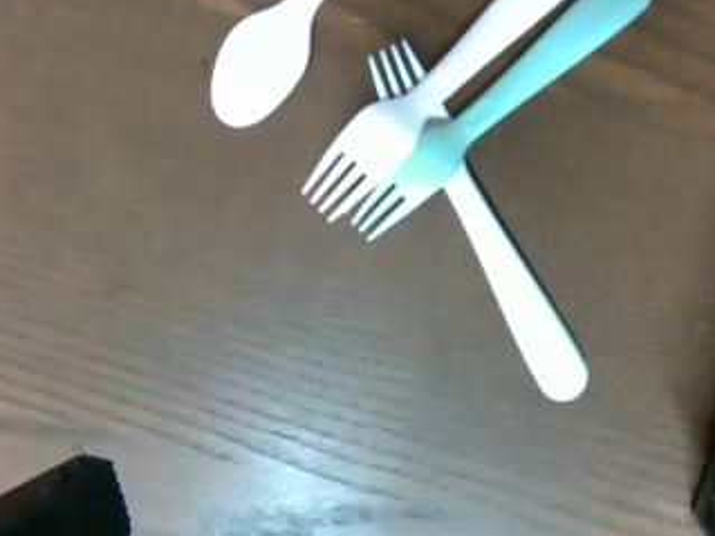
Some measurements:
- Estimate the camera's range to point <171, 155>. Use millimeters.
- ~308 millimeters
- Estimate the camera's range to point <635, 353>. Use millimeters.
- ~297 millimeters
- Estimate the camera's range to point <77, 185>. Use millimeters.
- ~311 millimeters
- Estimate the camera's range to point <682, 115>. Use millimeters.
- ~291 millimeters
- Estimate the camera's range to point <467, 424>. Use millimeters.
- ~303 millimeters
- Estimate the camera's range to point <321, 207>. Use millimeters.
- ~303 millimeters
